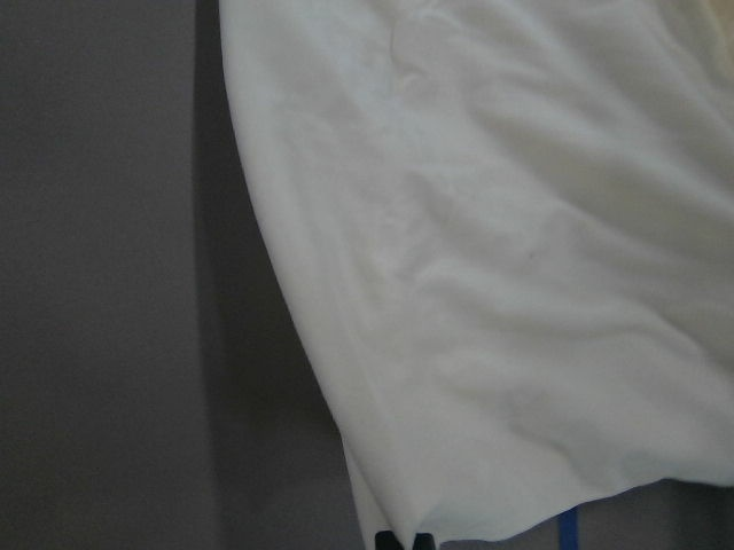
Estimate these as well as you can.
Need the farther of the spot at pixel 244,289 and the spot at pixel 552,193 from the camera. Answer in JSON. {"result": "spot at pixel 552,193"}
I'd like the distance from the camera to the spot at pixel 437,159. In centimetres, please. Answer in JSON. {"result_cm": 23.3}
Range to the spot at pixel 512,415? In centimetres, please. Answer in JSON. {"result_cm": 21.6}
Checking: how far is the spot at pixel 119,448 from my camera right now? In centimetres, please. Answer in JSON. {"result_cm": 18.7}
